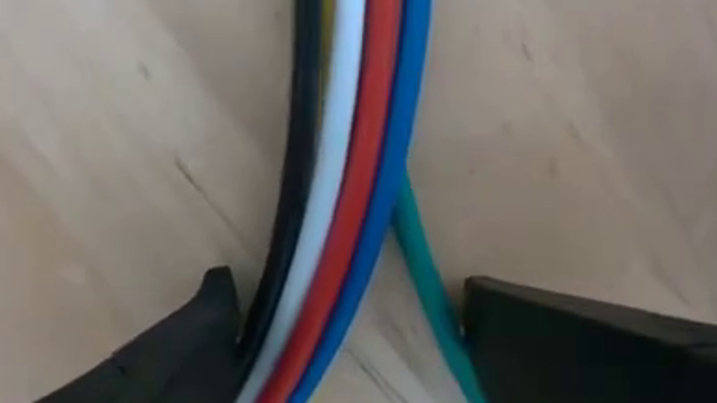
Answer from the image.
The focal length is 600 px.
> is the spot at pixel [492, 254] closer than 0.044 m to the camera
no
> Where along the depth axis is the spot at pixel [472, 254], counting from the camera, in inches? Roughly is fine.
Roughly 4 in.
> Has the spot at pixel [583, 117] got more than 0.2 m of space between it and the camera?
no
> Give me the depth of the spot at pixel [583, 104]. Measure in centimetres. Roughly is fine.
Roughly 10 cm.
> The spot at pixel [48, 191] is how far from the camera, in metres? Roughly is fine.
About 0.09 m from the camera.
